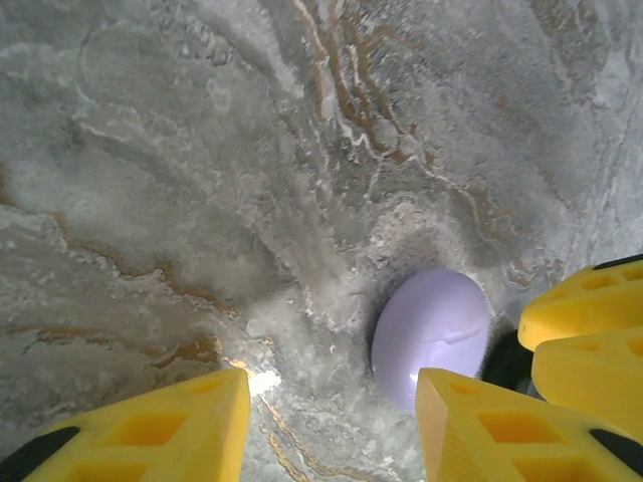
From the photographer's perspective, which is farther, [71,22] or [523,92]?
[523,92]

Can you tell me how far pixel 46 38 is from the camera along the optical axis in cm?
6.4

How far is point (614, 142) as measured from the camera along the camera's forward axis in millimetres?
244

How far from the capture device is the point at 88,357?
0.077 m

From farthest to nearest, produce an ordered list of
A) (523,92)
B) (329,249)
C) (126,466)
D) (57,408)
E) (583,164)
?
(583,164) > (523,92) > (329,249) > (57,408) > (126,466)

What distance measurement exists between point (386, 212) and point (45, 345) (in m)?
0.092

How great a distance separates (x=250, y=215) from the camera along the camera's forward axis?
0.094 metres

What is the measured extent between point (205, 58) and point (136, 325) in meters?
0.057

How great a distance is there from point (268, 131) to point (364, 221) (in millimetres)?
41

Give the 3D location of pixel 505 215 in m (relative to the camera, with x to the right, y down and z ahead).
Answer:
(0.079, -0.012, 0.172)

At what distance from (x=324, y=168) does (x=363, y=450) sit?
10.1 cm

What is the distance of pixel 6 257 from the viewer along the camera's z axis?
0.066 metres

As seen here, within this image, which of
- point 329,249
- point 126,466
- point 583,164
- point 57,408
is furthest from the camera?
point 583,164

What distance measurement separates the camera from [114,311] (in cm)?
7.9

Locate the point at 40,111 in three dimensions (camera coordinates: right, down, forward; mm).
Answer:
(-48, -22, 65)

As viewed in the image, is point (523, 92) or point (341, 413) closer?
point (341, 413)

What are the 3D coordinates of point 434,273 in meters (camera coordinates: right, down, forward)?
(0.035, 0.010, 0.129)

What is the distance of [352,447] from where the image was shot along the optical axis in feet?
0.442

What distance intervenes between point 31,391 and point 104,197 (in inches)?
1.51

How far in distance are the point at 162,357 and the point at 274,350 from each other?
0.030m

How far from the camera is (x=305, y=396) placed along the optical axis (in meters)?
0.117

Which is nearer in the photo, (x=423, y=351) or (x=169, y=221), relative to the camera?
(x=169, y=221)

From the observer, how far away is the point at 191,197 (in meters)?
0.084
